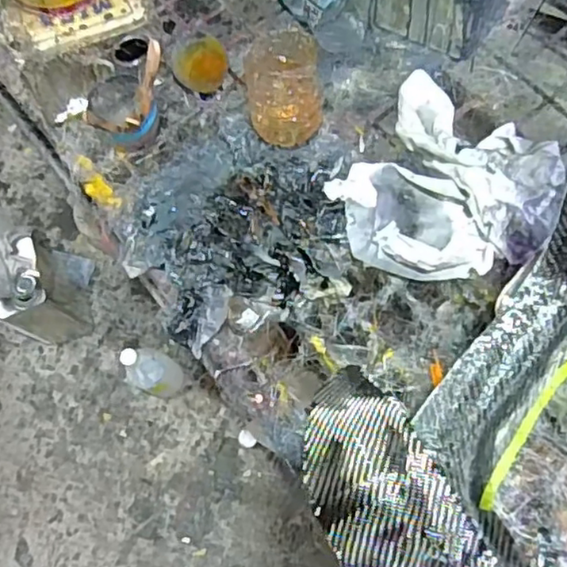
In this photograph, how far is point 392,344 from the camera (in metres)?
0.634

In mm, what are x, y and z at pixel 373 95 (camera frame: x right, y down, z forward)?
(104, -217, 720)

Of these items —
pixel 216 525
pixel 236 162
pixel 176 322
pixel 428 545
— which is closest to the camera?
pixel 428 545

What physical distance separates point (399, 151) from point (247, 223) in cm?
19.4

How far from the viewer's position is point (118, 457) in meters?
1.379

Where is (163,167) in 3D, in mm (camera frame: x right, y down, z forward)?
(-137, -133, 719)

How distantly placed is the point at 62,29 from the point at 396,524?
1.897 ft

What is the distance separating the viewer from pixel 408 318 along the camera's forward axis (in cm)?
64.3

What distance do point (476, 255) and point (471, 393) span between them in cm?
23.3

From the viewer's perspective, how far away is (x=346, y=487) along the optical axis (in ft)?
1.468

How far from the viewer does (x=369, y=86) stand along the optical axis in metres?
0.724

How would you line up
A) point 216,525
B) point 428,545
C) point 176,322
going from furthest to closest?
point 216,525 > point 176,322 > point 428,545

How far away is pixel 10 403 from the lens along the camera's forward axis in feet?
4.756

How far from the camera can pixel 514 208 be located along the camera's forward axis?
24.43 inches

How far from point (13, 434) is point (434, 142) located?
1184 mm

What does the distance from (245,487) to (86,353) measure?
1.558 ft

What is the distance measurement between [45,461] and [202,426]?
14.08 inches

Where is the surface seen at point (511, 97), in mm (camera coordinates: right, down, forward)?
(260, -213, 711)

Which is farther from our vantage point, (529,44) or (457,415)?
(529,44)

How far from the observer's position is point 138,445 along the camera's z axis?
1380mm

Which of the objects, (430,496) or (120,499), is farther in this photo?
(120,499)

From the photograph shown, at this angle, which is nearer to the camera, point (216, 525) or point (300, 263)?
point (300, 263)

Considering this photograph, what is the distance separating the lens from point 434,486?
433 mm
